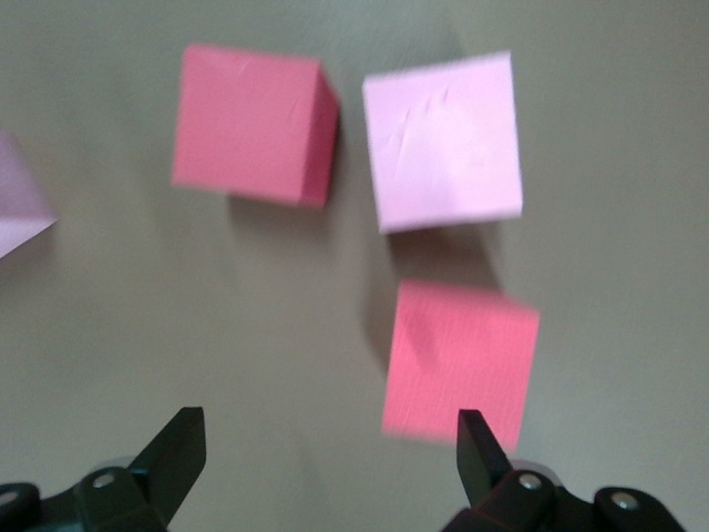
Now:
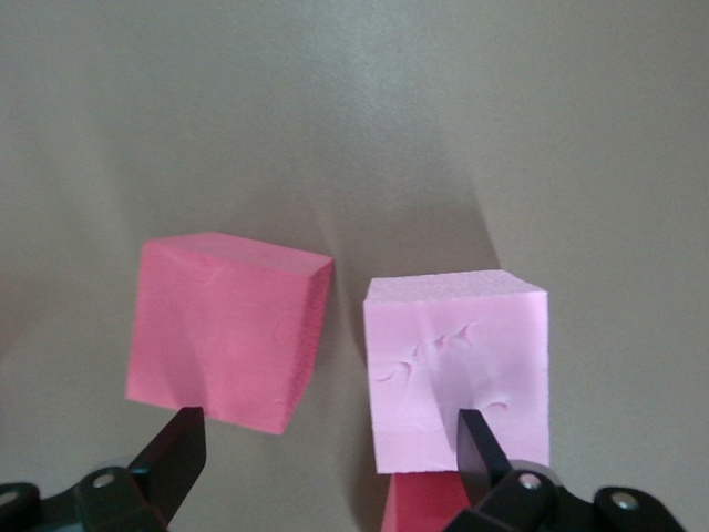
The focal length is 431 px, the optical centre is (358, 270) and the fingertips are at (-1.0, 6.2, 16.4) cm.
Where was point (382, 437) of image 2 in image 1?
[384, 196]
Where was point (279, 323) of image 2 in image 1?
[295, 105]
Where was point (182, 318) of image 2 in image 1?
[217, 107]
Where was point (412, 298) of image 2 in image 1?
[401, 77]
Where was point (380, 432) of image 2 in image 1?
[382, 192]
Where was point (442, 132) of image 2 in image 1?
out of view
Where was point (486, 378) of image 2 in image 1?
[464, 138]
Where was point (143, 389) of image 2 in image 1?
[188, 169]
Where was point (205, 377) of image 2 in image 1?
[236, 156]
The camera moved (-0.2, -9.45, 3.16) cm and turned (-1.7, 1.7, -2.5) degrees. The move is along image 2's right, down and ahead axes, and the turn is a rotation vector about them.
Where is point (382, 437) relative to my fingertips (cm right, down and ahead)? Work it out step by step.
In image 1: (384, 196)
Lens distortion: small
Corrected for the turn = (384, 196) rotated by (1.7, -1.7, 2.5) degrees = (375, 184)
Disparity in y = 184 - 437 = -253 px
Pixels from centre = 184 - 270 = -86 px
Depth = (focal length * move down - pixels from centre * move ahead) / disparity = (431 * (-9.45) - (-86) * 3.16) / (-253) = (-4072.95 - (-271.76)) / (-253) = -3801.19 / (-253) = 15.0 cm
Right of the camera = (x - centre x) * depth / focal length = (382 - 358) * 15.0 / 431 = 0.8 cm
Down from the camera = (y - centre y) * depth / focal length = (437 - 270) * 15.0 / 431 = 5.8 cm
Offset = (right, down, depth) - fingertips = (0.8, 5.8, 15.0) - (-1.0, 6.2, 16.4) = (1.8, -0.4, -1.4) cm
Would closing now pinch that exact spot? yes
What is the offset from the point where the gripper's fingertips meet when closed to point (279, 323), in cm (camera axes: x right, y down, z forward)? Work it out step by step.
In image 1: (295, 105)
Lens distortion: small
Corrected for the turn = (295, 105) rotated by (1.7, -1.7, 2.5) degrees = (289, 86)
Disparity in y = 86 - 323 = -237 px
Pixels from centre = 86 - 270 = -184 px
Depth = (focal length * move down - pixels from centre * move ahead) / disparity = (431 * (-9.45) - (-184) * 3.16) / (-237) = (-4072.95 - (-581.44)) / (-237) = -3491.51 / (-237) = 14.7 cm
Right of the camera = (x - centre x) * depth / focal length = (279 - 358) * 14.7 / 431 = -2.7 cm
Down from the camera = (y - centre y) * depth / focal length = (323 - 270) * 14.7 / 431 = 1.8 cm
Offset = (right, down, depth) - fingertips = (-2.7, 1.8, 14.7) - (-1.0, 6.2, 16.4) = (-1.7, -4.4, -1.7) cm
Would closing now pinch that exact spot? no
